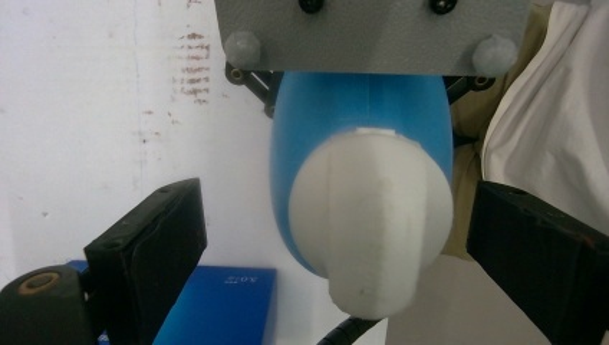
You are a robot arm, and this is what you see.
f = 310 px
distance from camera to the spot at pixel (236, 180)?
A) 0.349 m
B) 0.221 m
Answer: A)
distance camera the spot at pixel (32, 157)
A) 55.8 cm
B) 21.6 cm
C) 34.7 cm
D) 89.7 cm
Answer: C)
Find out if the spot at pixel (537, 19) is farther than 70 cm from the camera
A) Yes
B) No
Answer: B)
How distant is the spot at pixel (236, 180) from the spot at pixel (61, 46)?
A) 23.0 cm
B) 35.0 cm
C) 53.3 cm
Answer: A)
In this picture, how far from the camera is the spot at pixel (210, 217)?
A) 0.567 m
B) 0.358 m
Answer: B)
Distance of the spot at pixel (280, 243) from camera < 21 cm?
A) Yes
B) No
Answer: B)
